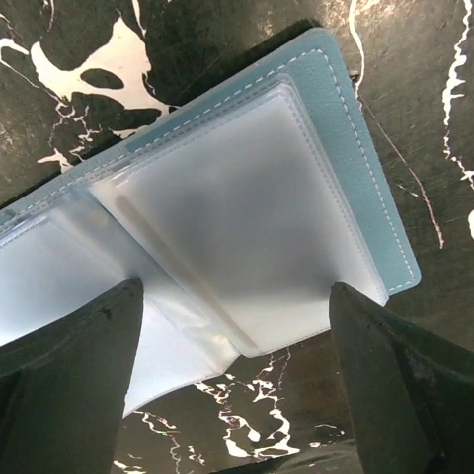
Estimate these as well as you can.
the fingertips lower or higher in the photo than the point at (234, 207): lower
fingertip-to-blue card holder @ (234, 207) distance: 3.5 centimeters
